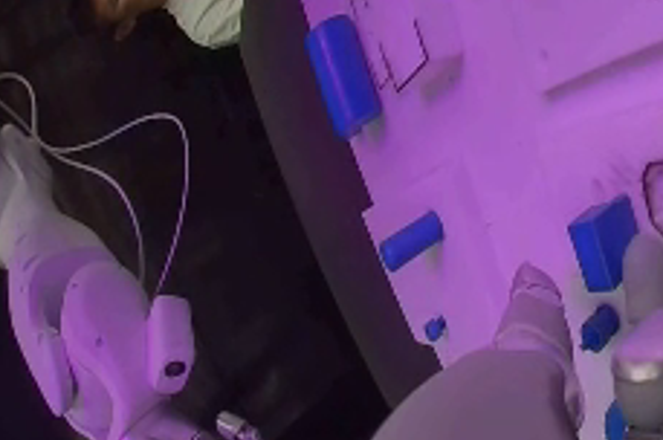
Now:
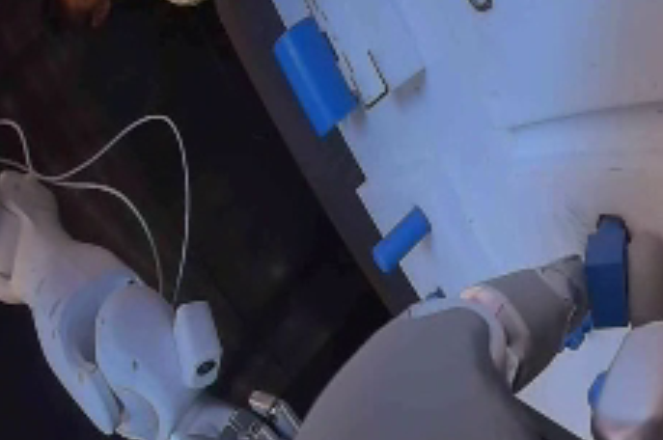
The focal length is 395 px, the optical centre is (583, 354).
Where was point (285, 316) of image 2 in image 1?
[262, 381]
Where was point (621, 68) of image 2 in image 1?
out of view
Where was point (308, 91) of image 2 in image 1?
[333, 82]
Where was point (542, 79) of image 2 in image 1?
[599, 22]
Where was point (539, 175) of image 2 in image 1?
[581, 133]
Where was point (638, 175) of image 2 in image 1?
out of view
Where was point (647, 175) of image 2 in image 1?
out of view
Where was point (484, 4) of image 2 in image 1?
out of view
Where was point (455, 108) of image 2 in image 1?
[491, 89]
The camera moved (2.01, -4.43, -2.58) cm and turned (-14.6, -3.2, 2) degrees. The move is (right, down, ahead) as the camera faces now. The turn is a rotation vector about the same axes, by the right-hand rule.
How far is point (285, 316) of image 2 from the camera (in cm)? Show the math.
Match in image 1: (262, 381)
Lens distortion: too large to triangulate
Estimated depth ≈ 80.8 cm
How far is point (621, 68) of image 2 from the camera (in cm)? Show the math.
Match in image 1: out of view, so can't triangulate
Estimated depth ≈ 9.4 cm
